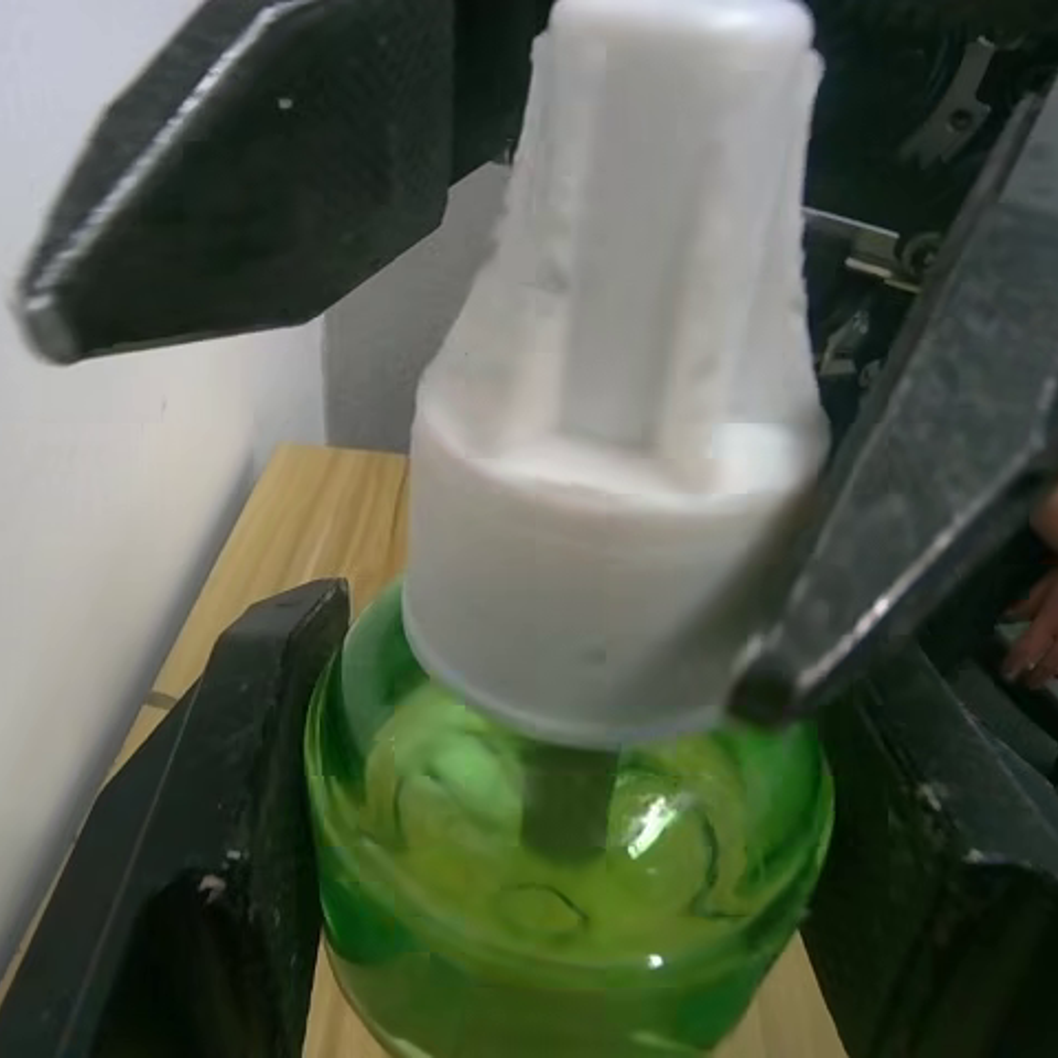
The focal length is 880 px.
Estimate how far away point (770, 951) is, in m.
0.065
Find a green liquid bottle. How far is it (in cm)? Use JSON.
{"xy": [492, 935], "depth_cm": 6.0}
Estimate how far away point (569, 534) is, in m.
0.052
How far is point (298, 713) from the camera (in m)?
0.071
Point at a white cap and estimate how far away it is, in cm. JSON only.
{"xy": [620, 441], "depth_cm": 5.2}
